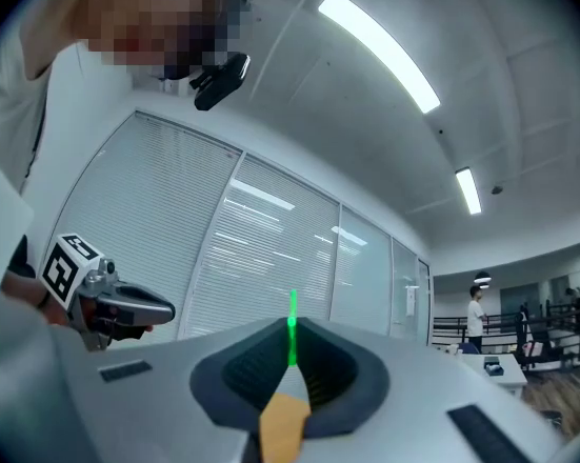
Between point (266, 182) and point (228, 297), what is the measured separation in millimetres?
933

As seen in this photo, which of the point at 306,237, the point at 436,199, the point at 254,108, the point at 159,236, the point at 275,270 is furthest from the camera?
the point at 436,199

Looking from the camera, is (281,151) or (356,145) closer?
(281,151)

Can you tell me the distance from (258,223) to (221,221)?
0.268m

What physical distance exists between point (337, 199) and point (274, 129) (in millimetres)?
1005

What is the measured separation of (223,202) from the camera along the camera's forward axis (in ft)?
3.538

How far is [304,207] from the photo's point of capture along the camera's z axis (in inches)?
56.28

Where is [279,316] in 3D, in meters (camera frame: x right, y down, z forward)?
(-0.076, 0.606, 1.046)

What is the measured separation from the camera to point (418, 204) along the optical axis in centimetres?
283.1

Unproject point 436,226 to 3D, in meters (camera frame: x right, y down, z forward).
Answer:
(3.463, -0.153, 2.977)

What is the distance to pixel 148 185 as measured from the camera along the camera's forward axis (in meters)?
0.850

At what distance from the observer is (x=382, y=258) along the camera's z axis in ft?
6.179

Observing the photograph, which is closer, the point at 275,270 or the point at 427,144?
the point at 275,270

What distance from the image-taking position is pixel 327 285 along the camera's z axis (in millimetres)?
1329

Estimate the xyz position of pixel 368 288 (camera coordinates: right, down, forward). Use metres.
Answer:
(0.886, 0.637, 1.604)

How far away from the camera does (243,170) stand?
1.228m

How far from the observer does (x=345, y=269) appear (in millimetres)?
1488

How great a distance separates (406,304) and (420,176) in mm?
2201

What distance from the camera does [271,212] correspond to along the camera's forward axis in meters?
1.249

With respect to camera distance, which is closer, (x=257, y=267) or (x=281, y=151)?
(x=257, y=267)

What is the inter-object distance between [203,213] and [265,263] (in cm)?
55.6

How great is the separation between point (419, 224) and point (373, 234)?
214.7 centimetres

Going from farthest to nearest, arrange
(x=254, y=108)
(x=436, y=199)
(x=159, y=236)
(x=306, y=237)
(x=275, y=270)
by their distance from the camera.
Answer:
(x=436, y=199), (x=254, y=108), (x=306, y=237), (x=275, y=270), (x=159, y=236)
